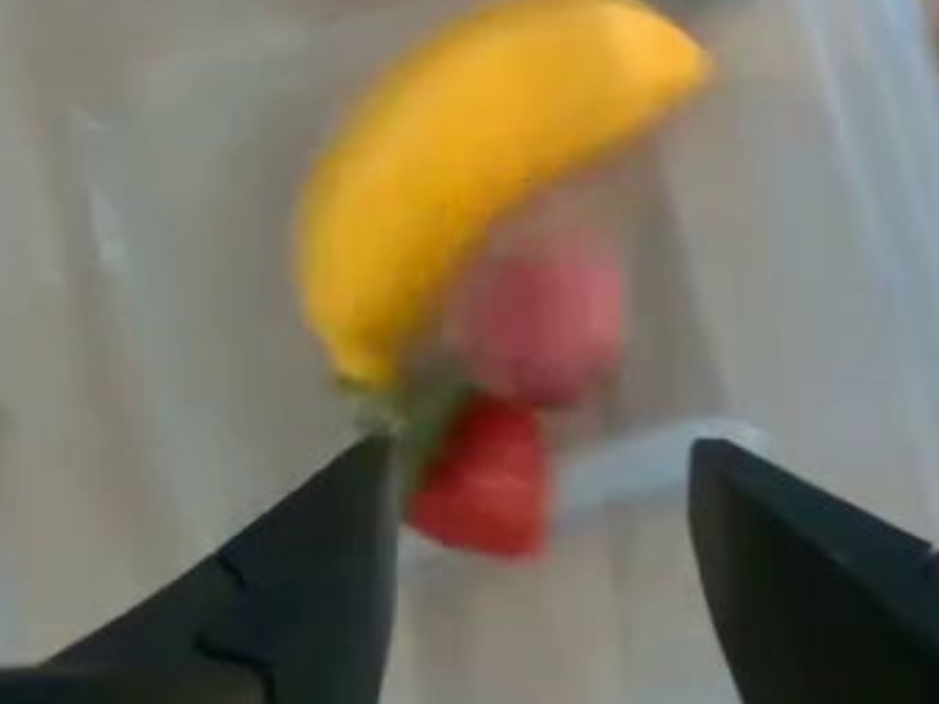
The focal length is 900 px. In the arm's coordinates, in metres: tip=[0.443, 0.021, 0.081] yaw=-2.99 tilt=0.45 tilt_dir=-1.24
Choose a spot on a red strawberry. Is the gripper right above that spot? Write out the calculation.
Red strawberry: at (484, 484)
Going straight down, the gripper lands at: (566, 441)
Error right in the image ~ -0.015 m
Error up in the image ~ -0.007 m
Image right, in the arm's axes = (cos(yaw), sin(yaw)) = (cos(-2.99), sin(-2.99)) = (-0.989, -0.151)
Image up, in the arm's axes = (-sin(yaw), cos(yaw)) = (0.151, -0.989)
Move = error right * image right + error up * image up = -0.015 * (-0.989, -0.151) + (-0.007) * (0.151, -0.989) = (0.014, 0.009) m
Target = tip + move = (0.443, 0.021) + (0.014, 0.009) = (0.457, 0.030) m
Length of the move = sqrt(0.014**2 + 0.009**2) = 0.017 m
Lined up (within 0.02 m)? 0.017 < 0.02, so yes
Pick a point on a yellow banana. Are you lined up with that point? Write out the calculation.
Yellow banana: at (473, 158)
Going straight down, the gripper lands at: (566, 441)
Error right in the image ~ -0.016 m
Error up in the image ~ 0.052 m
Image right, in the arm's axes = (cos(yaw), sin(yaw)) = (cos(-2.99), sin(-2.99)) = (-0.989, -0.151)
Image up, in the arm's axes = (-sin(yaw), cos(yaw)) = (0.151, -0.989)
Move = error right * image right + error up * image up = -0.016 * (-0.989, -0.151) + 0.052 * (0.151, -0.989) = (0.024, -0.049) m
Target = tip + move = (0.443, 0.021) + (0.024, -0.049) = (0.467, -0.028) m
Length of the move = sqrt(0.024**2 + (-0.049)**2) = 0.055 m
Lined up (within 0.02 m)? 0.055 >= 0.02, so no
